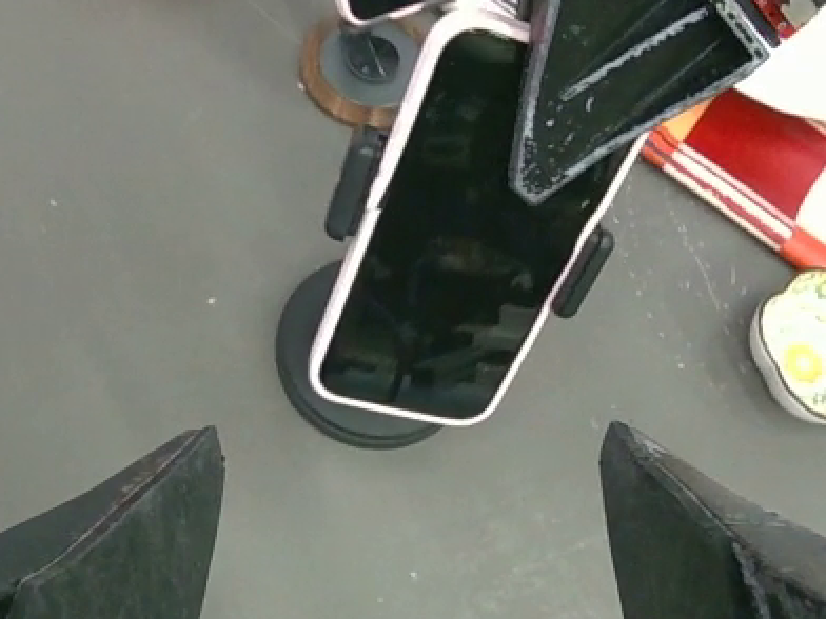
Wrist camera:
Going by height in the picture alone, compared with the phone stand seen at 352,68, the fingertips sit lower.
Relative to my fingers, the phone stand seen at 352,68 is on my left.
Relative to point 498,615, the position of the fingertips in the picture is higher.
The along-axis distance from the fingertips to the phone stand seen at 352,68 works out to 15.3 inches.
